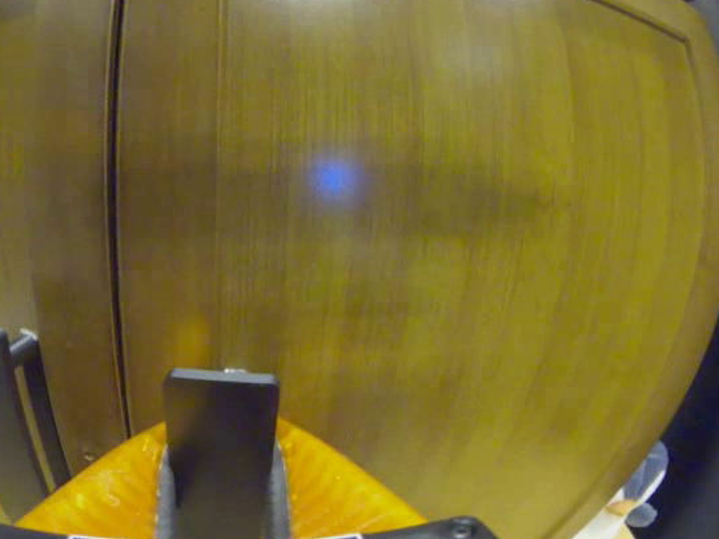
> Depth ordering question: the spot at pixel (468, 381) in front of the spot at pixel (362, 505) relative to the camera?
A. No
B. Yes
A
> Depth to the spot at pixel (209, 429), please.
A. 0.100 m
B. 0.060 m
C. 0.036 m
A
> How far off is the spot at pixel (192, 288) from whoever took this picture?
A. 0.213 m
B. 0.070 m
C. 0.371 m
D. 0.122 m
D
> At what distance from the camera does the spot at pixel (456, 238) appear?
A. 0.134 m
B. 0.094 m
A
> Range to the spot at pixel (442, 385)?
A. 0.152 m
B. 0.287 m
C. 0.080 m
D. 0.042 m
A
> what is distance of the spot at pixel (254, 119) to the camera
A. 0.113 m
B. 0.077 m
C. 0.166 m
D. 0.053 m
A
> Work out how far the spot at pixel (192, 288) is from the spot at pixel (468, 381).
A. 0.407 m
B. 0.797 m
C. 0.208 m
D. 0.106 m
D
